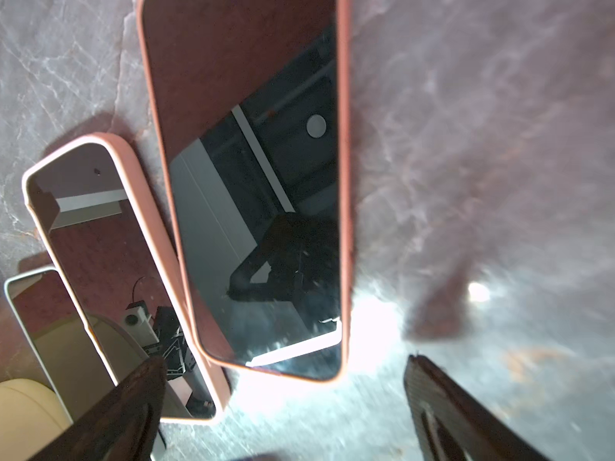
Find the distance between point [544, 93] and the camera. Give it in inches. 3.1 inches.
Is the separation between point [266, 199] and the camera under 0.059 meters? No.
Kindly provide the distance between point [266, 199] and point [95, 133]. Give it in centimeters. 8.7 centimeters.
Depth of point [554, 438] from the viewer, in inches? 4.3 inches.
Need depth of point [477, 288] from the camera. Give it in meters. 0.100 meters.
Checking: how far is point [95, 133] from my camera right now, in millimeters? 109 millimeters.
